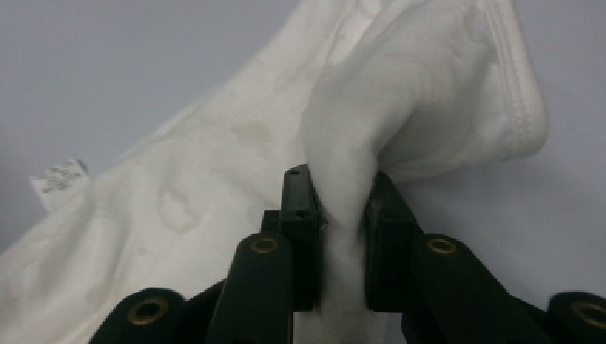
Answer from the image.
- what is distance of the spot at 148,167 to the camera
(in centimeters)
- Looks like 14.8 cm.
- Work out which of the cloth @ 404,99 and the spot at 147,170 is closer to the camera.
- The cloth @ 404,99 is nearer the lens.
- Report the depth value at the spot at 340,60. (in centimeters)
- I'd estimate 13.3 cm.
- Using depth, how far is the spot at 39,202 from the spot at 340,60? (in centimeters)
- Around 14.9 cm.
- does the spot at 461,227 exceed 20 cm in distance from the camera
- No
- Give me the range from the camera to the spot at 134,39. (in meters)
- The spot at 134,39 sits about 0.195 m away.
